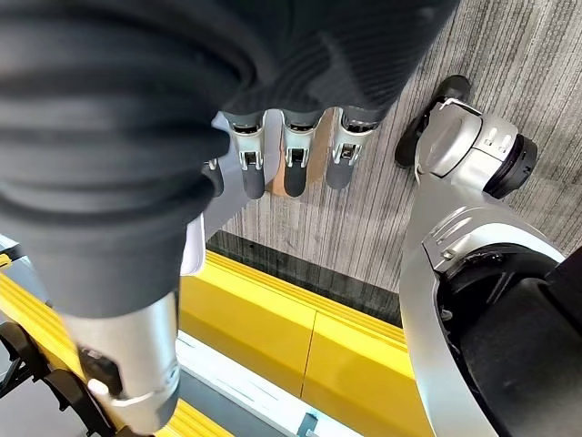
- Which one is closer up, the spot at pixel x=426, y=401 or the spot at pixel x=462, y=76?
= spot at pixel x=426, y=401
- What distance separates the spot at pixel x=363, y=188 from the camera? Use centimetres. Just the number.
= 72.2
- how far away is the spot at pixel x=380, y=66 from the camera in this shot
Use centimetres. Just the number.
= 7.1
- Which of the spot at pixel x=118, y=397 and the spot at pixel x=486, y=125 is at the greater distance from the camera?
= spot at pixel x=486, y=125
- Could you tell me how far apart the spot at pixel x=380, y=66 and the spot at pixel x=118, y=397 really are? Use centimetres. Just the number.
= 10.3
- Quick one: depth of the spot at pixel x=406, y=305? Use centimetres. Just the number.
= 21.0
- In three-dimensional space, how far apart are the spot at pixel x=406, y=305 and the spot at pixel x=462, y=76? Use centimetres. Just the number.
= 53.5
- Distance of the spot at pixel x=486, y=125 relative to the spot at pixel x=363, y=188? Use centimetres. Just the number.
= 43.0
